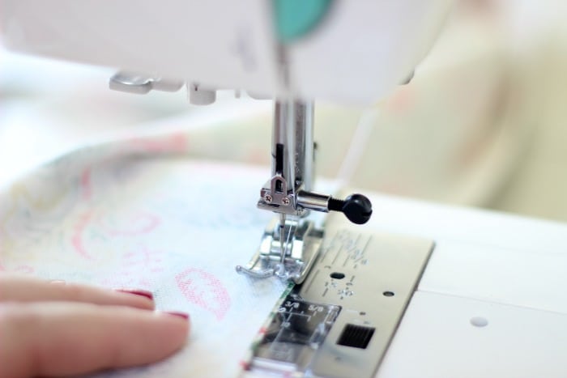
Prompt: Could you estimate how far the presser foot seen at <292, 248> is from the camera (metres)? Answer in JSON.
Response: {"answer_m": 0.370}

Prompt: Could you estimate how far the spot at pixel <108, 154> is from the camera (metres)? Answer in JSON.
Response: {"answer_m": 0.444}

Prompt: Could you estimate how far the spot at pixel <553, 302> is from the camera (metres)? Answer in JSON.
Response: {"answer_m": 0.363}

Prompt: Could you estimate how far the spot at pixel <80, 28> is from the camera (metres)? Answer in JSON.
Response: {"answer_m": 0.305}

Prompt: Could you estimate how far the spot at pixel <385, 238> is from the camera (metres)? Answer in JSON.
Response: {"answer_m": 0.395}

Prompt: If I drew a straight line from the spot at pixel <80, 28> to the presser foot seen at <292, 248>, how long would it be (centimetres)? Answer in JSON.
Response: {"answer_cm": 9.9}

